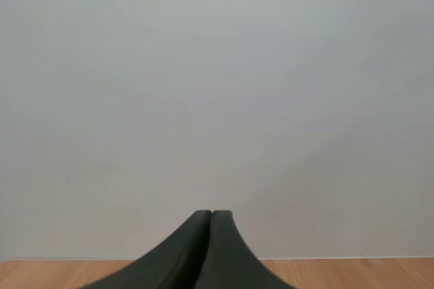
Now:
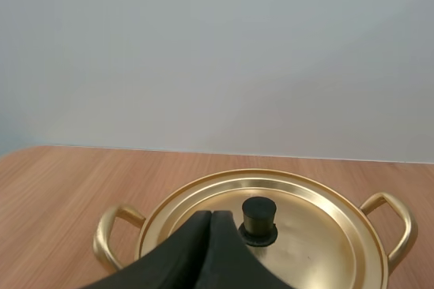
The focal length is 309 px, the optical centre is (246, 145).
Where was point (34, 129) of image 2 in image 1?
[6, 242]
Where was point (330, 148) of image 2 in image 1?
[303, 247]
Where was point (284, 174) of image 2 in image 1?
hidden
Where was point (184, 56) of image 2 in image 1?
[162, 168]
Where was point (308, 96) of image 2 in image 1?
[278, 200]
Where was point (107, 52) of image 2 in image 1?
[90, 167]
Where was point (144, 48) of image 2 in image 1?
[124, 162]
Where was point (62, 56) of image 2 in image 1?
[45, 171]
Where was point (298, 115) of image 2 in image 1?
[270, 218]
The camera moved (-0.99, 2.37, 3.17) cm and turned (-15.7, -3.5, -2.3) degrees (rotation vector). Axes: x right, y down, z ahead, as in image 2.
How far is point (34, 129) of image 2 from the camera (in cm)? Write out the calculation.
Same point in image 1: (6, 242)
Lens distortion: too large to triangulate
Depth ≈ 44.3 cm
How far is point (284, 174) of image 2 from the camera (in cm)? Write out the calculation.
Same point in image 1: hidden, so can't triangulate
Depth ≈ 28.3 cm
